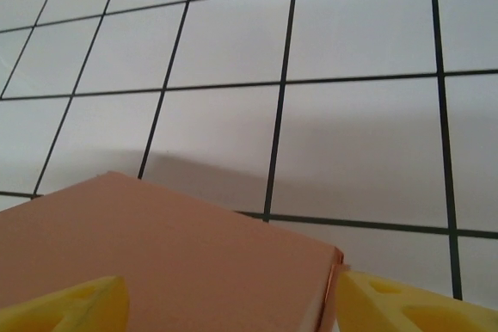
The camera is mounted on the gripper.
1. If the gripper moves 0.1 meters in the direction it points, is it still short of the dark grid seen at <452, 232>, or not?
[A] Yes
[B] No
B
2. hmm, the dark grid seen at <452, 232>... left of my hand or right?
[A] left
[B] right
B
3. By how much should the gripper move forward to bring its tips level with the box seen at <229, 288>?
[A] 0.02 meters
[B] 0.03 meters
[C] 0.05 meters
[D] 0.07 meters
A
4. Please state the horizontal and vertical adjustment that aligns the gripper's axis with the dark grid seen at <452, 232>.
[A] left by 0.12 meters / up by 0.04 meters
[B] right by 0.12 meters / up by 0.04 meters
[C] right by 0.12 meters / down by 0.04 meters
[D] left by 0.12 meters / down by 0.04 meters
C
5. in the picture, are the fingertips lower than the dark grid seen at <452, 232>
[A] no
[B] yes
B
